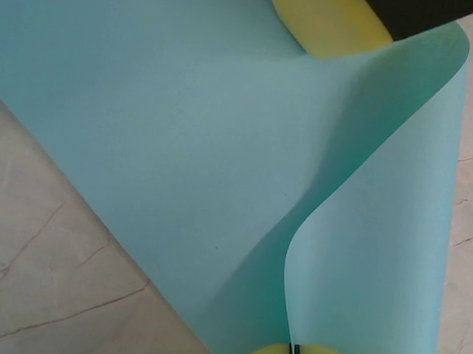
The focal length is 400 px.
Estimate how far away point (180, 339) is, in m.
0.088
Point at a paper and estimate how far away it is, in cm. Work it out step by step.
Position in the image: (223, 150)
Edges: (43, 147), (452, 194)
Apparent size = √((452 - 43)² + (194 - 147)²) = 412 px
Actual size ≈ 10.0 cm
Depth = focal length · actual size / apparent size = 400 · 10.0 / 412 = 9.7 cm
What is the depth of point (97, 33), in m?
0.081
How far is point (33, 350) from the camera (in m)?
0.079
